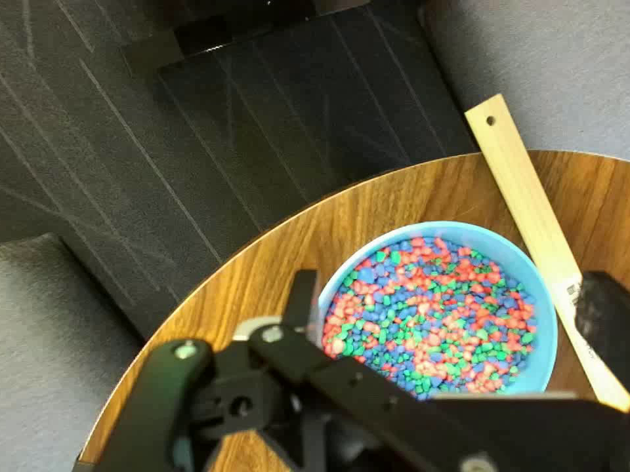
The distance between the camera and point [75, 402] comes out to 1.0 m.
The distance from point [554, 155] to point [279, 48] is 1.0 m.
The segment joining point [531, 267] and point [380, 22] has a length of 1.1 m.
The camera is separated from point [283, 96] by 1.3 m.
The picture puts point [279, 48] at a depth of 1.3 m.
